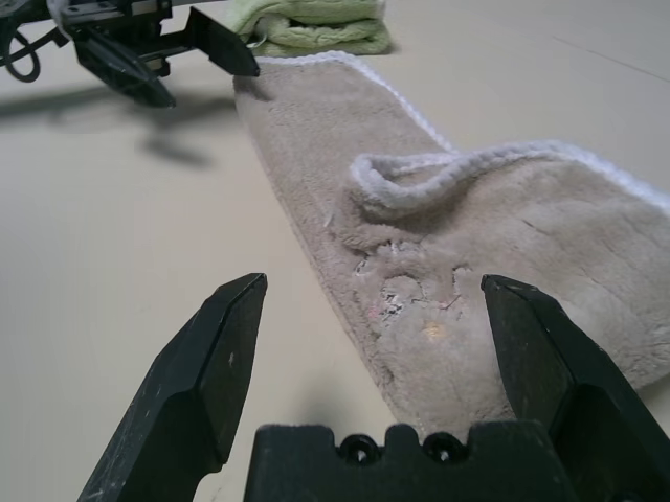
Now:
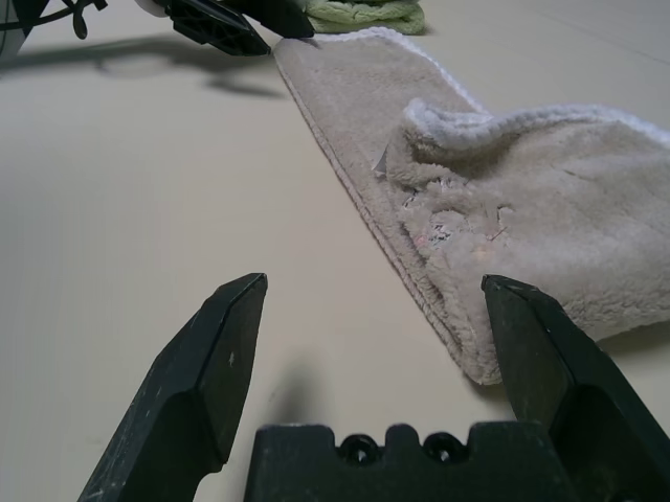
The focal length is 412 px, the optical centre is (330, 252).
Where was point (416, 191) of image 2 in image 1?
[367, 255]
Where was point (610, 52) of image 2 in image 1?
[579, 59]
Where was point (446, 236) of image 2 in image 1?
[397, 310]
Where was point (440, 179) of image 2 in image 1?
[390, 242]
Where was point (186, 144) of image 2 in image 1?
[137, 205]
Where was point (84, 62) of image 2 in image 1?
[41, 112]
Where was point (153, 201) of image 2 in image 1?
[98, 277]
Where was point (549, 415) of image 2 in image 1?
on the gripper
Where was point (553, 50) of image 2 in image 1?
[520, 61]
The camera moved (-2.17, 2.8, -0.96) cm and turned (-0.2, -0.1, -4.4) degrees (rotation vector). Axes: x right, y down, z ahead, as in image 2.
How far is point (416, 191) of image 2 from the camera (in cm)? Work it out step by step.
In image 1: (367, 255)
Lens distortion: small
Without the rotation = (367, 255) rotated by (0.2, 0.1, 4.4) degrees = (367, 256)
Shift in y = 256 - 191 = 65 px
Pixels from centre = 256 - 252 = 4 px
Depth = (focal length * move down - pixels from centre * move ahead) / shift = (412 * 2.8 - 4 * (-0.96)) / 65 = (1153.6 - (-3.84)) / 65 = 1157.44 / 65 = 17.8 cm
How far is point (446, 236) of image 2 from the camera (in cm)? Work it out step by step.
In image 1: (397, 310)
Lens distortion: small
Without the rotation = (397, 310) rotated by (0.2, 0.1, 4.4) degrees = (393, 314)
Shift in y = 314 - 236 = 78 px
Pixels from centre = 314 - 252 = 62 px
Depth = (focal length * move down - pixels from centre * move ahead) / shift = (412 * 2.8 - 62 * (-0.96)) / 78 = (1153.6 - (-59.52)) / 78 = 1213.12 / 78 = 15.6 cm
